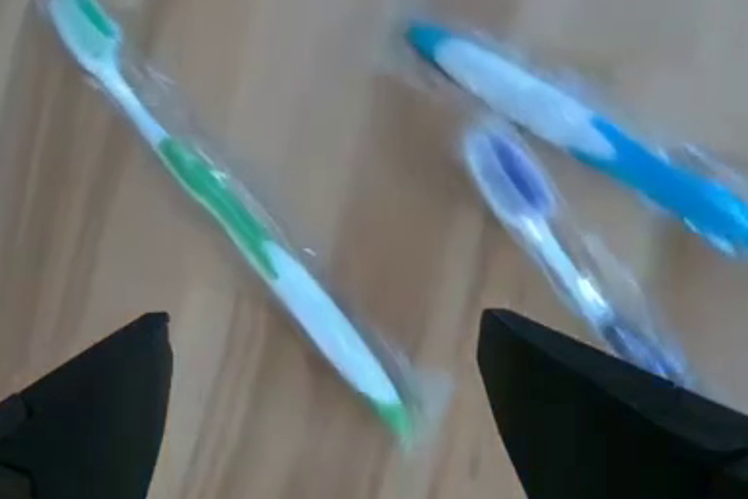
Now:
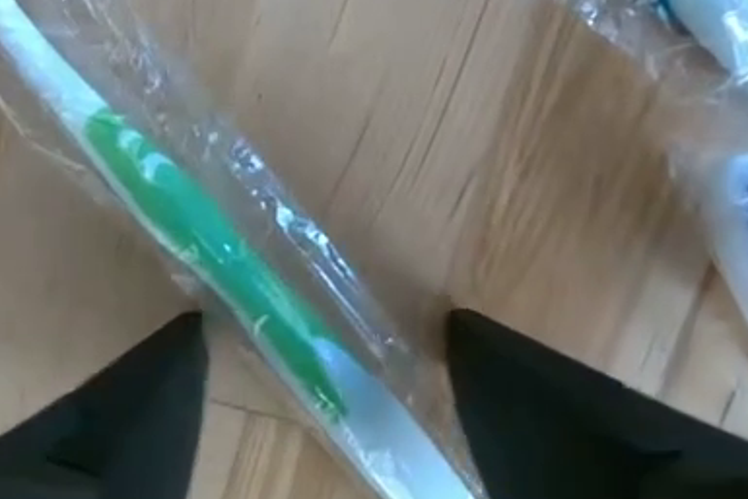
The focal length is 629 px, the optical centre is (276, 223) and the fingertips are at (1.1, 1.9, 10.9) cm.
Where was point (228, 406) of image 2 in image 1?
[224, 291]
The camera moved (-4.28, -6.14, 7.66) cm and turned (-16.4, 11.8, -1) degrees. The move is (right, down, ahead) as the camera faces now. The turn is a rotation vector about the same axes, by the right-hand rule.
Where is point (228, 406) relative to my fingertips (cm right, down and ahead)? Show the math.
Match in image 1: (224, 291)
Lens distortion: small
With the camera's turn undone = (224, 291) rotated by (16.4, -11.8, 1) degrees = (88, 106)
Shift in y = 106 - 406 = -300 px
Pixels from centre = 106 - 223 = -117 px
Depth = (focal length × move down - pixels from centre × move ahead) / shift = (629 × (-6.14) - (-117) × 7.66) / (-300) = (-3862.06 - (-896.22)) / (-300) = -2965.84 / (-300) = 9.9 cm
Right of the camera = (x - centre x) × depth / focal length = (228 - 276) × 9.9 / 629 = -0.8 cm
Down from the camera = (y - centre y) × depth / focal length = (406 - 223) × 9.9 / 629 = 2.9 cm
Offset = (right, down, depth) - fingertips = (-0.8, 2.9, 9.9) - (1.1, 1.9, 10.9) = (-1.9, 1.0, -1.0) cm
Would closing now pinch that exact spot? yes
